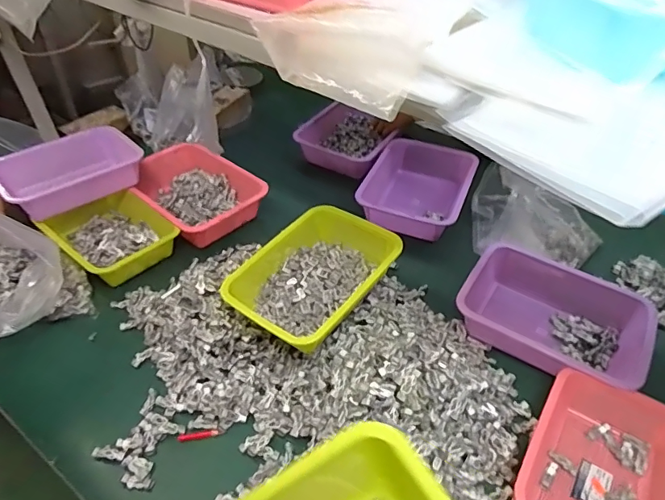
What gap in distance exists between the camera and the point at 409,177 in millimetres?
1185

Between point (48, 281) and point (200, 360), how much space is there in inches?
10.21

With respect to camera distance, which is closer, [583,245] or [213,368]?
[213,368]

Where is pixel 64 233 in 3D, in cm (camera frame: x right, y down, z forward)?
(-54.4, -3.2, 98.5)

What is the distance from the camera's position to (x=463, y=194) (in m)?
1.05

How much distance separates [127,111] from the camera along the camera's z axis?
1.28m

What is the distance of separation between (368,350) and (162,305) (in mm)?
383

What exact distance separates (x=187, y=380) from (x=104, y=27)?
930mm

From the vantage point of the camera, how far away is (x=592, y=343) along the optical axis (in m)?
0.81

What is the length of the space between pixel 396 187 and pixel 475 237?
0.780 ft

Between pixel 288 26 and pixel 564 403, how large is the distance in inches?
24.89

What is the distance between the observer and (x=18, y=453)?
4.250 ft

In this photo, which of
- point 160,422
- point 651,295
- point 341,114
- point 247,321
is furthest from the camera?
point 341,114

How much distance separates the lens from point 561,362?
2.490 feet

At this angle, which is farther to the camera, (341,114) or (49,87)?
(49,87)

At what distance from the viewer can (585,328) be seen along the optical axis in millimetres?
839

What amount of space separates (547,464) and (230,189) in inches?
32.17

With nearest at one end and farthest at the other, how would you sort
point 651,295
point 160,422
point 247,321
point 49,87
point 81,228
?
point 160,422 → point 247,321 → point 651,295 → point 81,228 → point 49,87

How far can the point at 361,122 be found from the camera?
1.31 metres

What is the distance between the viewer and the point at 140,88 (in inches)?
49.03

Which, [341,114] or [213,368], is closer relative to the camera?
[213,368]

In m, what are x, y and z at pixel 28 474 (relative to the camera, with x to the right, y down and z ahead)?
(-0.811, 0.601, 1.259)

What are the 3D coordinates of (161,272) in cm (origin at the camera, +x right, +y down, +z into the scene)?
(-34.0, 4.7, 95.9)
